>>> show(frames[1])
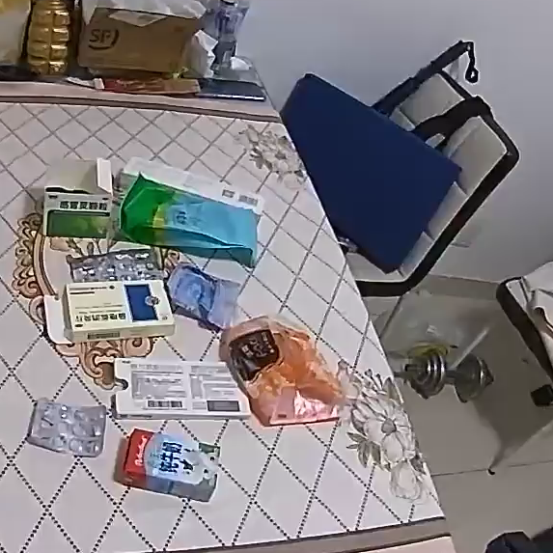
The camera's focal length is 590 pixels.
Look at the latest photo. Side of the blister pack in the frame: left.
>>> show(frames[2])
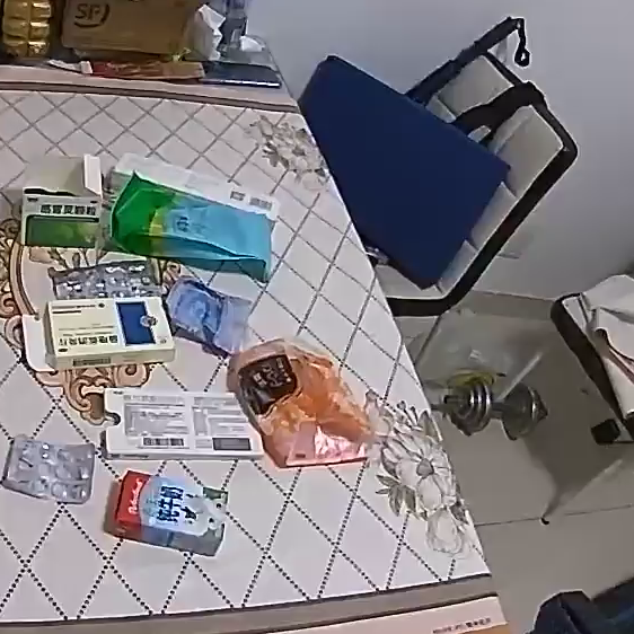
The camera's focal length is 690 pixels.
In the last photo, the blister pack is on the left.
